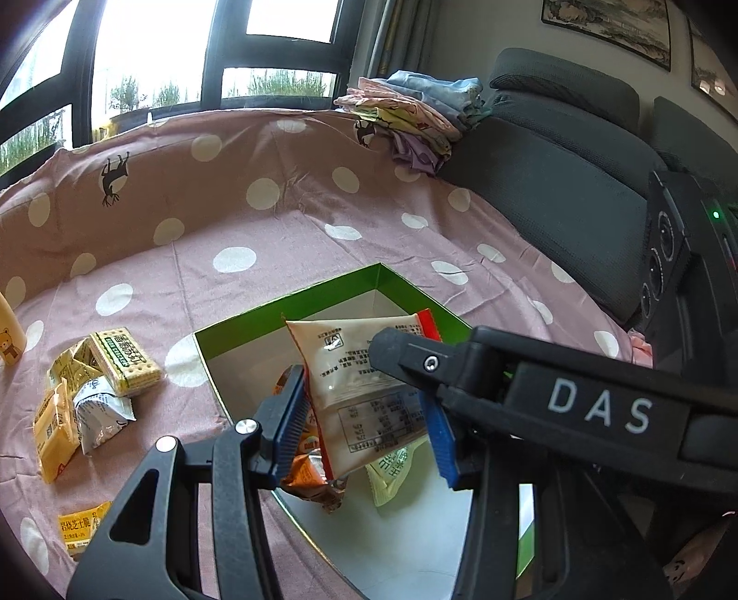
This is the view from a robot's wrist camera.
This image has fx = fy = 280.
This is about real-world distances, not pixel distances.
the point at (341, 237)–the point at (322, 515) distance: 41 centimetres.
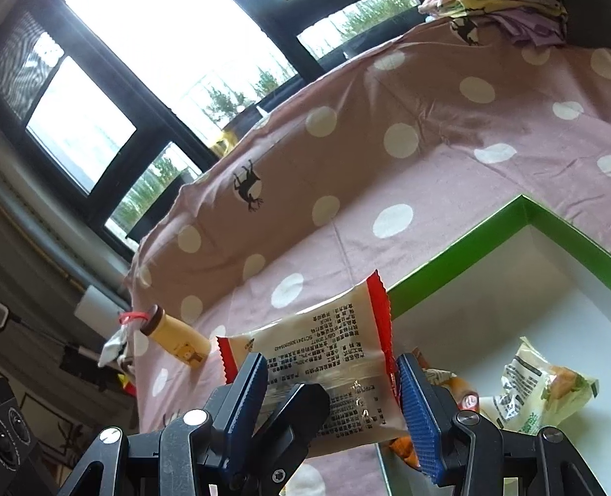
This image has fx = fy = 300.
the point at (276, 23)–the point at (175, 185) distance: 84 centimetres.
